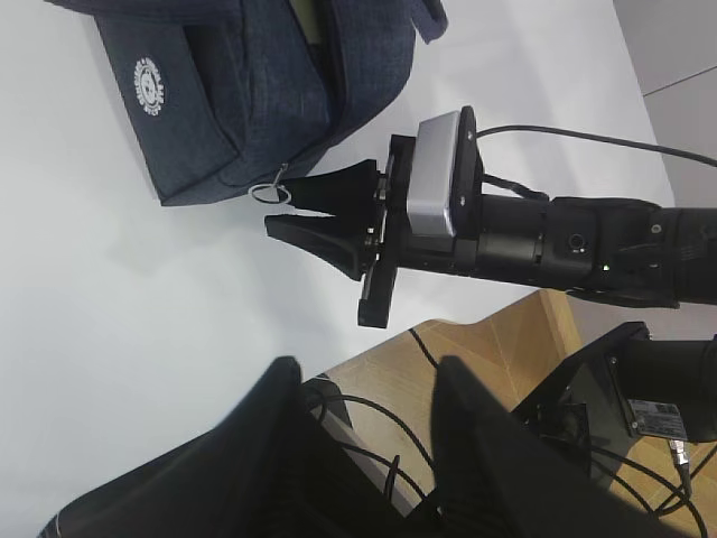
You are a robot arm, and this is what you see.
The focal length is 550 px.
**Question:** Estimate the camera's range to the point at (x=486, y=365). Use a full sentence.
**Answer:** The camera sees the point at (x=486, y=365) at a depth of 1506 millimeters.

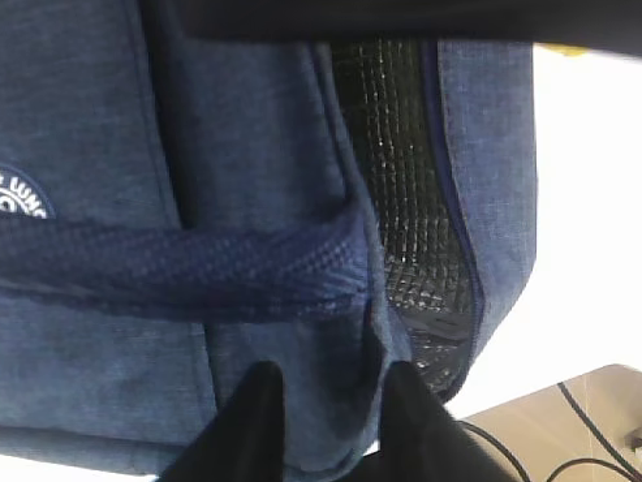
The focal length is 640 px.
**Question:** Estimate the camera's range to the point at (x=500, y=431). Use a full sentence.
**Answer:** The camera sees the point at (x=500, y=431) at a depth of 1254 millimeters.

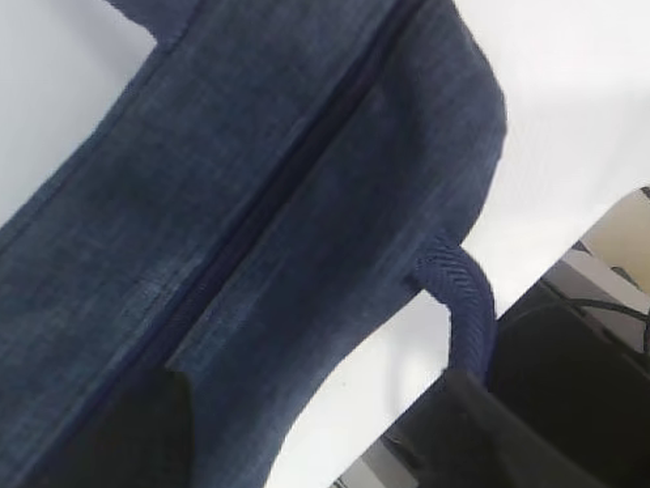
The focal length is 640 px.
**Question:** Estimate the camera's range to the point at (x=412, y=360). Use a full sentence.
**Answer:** The camera sees the point at (x=412, y=360) at a depth of 367 millimeters.

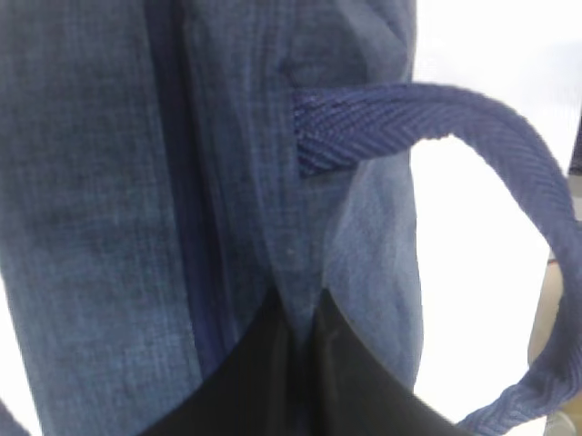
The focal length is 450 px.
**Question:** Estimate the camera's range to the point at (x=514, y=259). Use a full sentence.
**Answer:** The camera sees the point at (x=514, y=259) at a depth of 304 millimeters.

